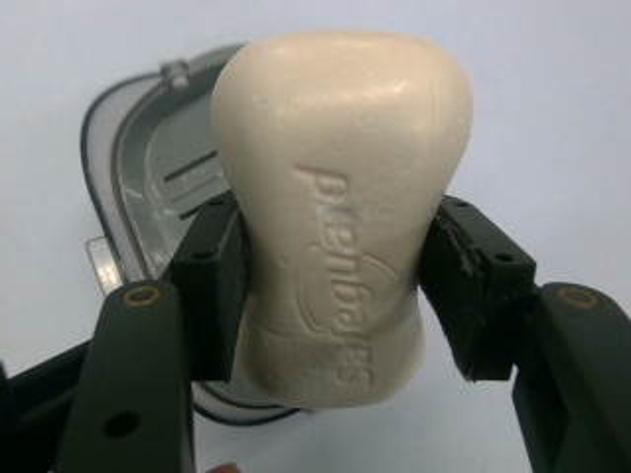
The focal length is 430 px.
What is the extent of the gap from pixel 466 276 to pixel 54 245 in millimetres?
170

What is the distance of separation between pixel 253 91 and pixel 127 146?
3.62 inches

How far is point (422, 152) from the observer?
8.5 centimetres

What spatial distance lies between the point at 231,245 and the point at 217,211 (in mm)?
12

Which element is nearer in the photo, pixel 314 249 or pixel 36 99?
pixel 314 249

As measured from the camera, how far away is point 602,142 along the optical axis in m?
0.207

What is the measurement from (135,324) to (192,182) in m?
0.101

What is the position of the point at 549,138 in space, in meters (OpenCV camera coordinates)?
(0.111, -0.047, 0.205)

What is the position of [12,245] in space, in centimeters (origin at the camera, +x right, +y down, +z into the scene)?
(-12.8, 0.4, 17.7)

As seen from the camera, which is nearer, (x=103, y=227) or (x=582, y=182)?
(x=103, y=227)

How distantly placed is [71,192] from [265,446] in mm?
136

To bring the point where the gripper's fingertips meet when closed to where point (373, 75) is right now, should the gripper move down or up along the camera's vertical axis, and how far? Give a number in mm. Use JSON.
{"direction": "up", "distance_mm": 26}

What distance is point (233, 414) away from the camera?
5.93 inches

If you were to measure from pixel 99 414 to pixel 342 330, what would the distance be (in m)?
0.057

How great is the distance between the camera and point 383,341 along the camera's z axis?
3.92 inches

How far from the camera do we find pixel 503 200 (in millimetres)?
199

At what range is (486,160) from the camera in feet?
0.661

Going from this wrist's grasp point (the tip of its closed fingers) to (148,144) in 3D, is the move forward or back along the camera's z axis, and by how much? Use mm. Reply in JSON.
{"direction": "forward", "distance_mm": 54}

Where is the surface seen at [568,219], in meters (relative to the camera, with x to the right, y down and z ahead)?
(0.118, -0.008, 0.200)

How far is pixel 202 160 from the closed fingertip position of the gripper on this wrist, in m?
0.073

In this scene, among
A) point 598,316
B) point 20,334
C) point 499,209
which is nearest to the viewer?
point 598,316

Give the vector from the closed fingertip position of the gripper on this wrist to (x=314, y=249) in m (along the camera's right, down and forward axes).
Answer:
(-0.003, 0.007, -0.017)

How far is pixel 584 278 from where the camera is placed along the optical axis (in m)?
0.197

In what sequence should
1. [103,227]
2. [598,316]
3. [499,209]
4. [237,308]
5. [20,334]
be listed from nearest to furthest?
[598,316], [237,308], [103,227], [20,334], [499,209]

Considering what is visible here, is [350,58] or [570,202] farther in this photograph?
[570,202]

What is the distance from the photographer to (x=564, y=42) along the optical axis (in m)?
0.213

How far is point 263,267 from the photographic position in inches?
3.77
